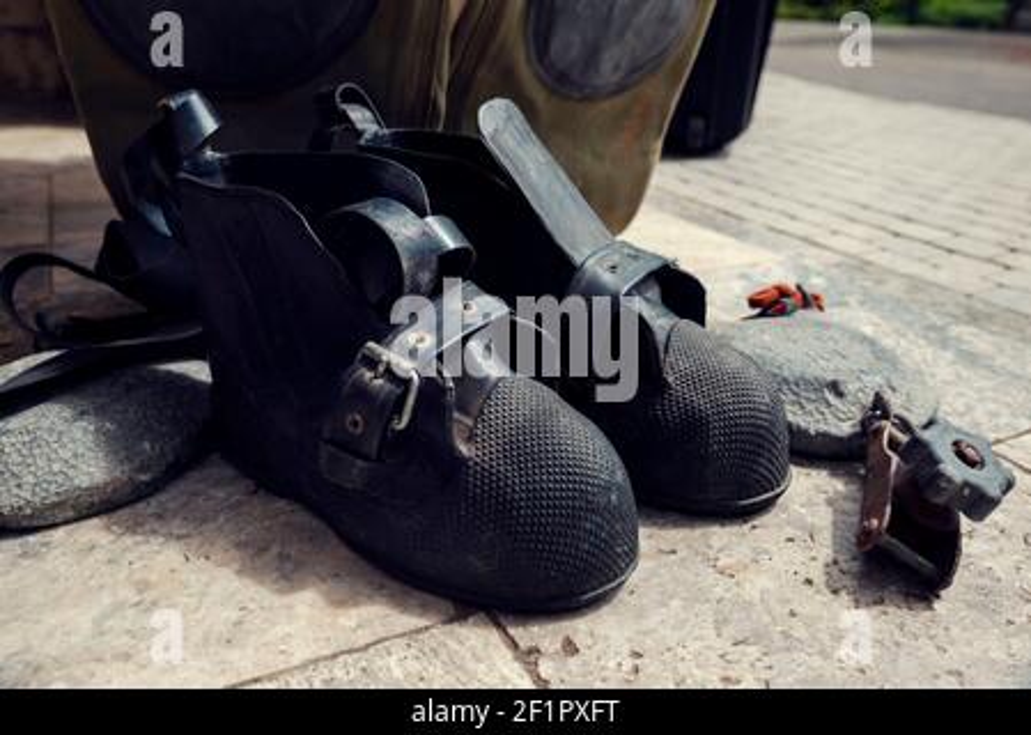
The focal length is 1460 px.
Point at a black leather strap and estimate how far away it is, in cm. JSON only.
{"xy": [405, 370], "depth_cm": 78.8}
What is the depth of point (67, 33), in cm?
117.3
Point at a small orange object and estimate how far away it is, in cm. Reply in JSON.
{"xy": [786, 299], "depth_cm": 124.2}
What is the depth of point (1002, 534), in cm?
93.1
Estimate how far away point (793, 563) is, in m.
0.88
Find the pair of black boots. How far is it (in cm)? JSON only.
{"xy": [453, 389], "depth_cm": 80.9}
